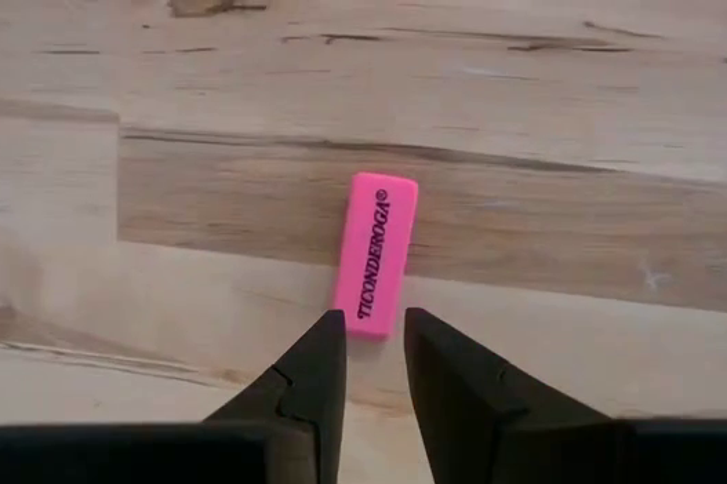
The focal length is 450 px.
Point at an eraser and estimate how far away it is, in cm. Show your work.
Position in the image: (380, 254)
Edge pixels: (360, 335), (387, 175)
Span in pixels = √((387 − 360)² + (335 − 175)²) = 162 px
Physical span ≈ 5.4 cm
Depth = focal length × physical span / span in pixels = 450 × 5.4 / 162 = 15.0 cm
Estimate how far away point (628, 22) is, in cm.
14.0
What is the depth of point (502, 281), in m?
0.159
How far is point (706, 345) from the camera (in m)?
0.161
